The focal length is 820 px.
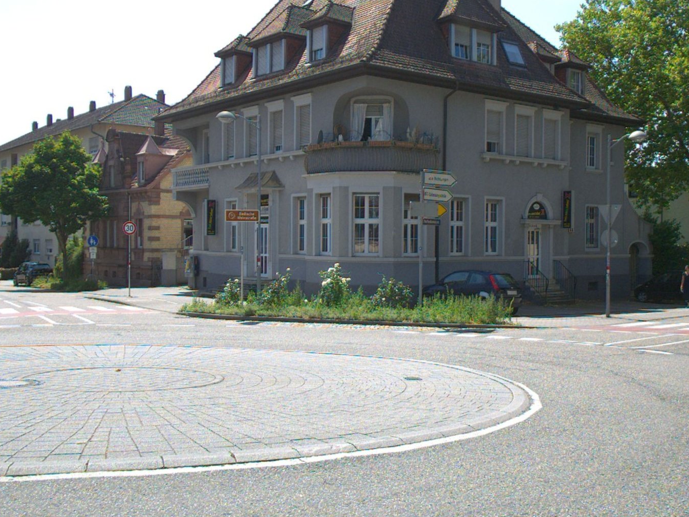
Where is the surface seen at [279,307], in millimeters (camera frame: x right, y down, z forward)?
(-1791, 1288, 22652)

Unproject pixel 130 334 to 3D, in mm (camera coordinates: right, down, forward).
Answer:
(-4564, 1554, 17690)

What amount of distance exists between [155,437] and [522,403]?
4.03 m

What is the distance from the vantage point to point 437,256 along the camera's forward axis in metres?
31.1

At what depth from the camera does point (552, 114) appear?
117ft

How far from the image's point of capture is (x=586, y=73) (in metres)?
46.5

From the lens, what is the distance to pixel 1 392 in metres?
8.90

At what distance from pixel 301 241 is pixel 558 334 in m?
16.4

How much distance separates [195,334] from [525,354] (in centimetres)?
726

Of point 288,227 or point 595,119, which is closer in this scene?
point 288,227

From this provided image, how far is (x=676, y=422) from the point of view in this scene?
7.93 metres

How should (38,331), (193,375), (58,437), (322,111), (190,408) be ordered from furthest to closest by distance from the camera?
(322,111) → (38,331) → (193,375) → (190,408) → (58,437)

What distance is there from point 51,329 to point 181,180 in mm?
23511

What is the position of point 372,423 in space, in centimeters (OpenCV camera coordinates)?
(25, 138, 725)

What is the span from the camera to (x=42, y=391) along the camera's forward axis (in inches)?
359

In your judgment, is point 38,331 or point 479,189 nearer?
point 38,331

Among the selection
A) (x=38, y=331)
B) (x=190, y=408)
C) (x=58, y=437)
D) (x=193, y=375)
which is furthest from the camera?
(x=38, y=331)

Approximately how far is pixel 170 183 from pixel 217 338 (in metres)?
33.0

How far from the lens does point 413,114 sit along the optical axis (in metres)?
30.8

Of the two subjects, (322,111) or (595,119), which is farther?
(595,119)

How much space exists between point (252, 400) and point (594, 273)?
3414cm

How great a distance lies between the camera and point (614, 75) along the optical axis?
4784 centimetres

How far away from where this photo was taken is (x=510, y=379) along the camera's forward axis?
11164 mm
